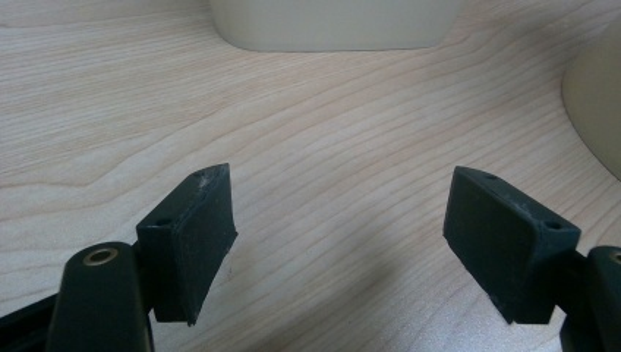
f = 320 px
Tell me the distance from the camera to the surface at <535, 321>. (Unit: metres)
=> Approximately 0.071 m.
If I'm looking through this camera, how far away is the surface at <79, 109>? (Unit: metres)
=> Approximately 0.140 m.
Compute the depth of the surface at <519, 144> in camera coordinates. (Unit: metres)
=> Approximately 0.156 m.
How far does the camera sit from the surface at <421, 307>? (Unit: metres)
=> Approximately 0.112 m.
What distance is the surface at <265, 118> from the camera at? (Unit: metres)
=> Approximately 0.148 m.
I need the actual distance from the surface at <535, 321> to the surface at <79, 109>, not the on-screen one. (Unit: metres)
=> Approximately 0.179 m.
